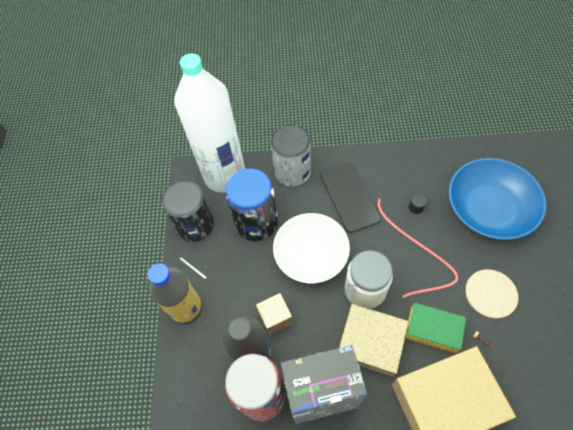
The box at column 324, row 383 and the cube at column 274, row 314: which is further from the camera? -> My answer is the cube.
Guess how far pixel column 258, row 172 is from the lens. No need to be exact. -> About 82 cm from the camera.
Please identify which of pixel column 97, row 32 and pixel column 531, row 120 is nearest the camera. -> That's pixel column 531, row 120.
